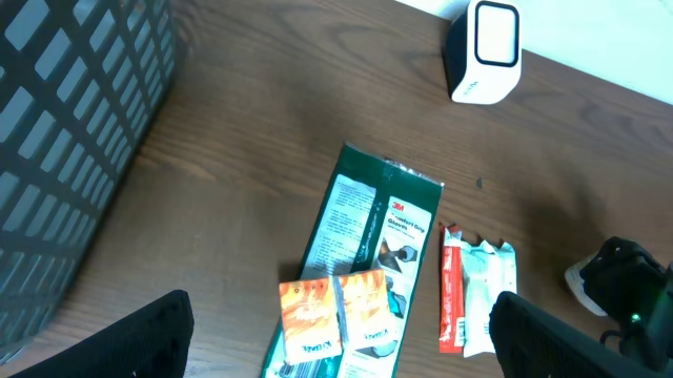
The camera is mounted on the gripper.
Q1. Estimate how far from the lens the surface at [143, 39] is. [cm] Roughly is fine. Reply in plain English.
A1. Seen from the camera, the surface at [143, 39] lies at a depth of 27 cm.

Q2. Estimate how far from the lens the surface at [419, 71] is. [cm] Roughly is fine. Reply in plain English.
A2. Seen from the camera, the surface at [419, 71] lies at a depth of 50 cm.

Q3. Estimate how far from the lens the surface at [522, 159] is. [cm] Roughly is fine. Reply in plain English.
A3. Seen from the camera, the surface at [522, 159] lies at a depth of 51 cm.

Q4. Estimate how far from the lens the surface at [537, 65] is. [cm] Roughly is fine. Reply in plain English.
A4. Seen from the camera, the surface at [537, 65] lies at a depth of 57 cm.

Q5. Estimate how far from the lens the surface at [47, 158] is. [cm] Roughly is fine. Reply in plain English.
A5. Seen from the camera, the surface at [47, 158] lies at a depth of 20 cm.

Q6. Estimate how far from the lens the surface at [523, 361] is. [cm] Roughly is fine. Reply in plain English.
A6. Seen from the camera, the surface at [523, 361] lies at a depth of 8 cm.

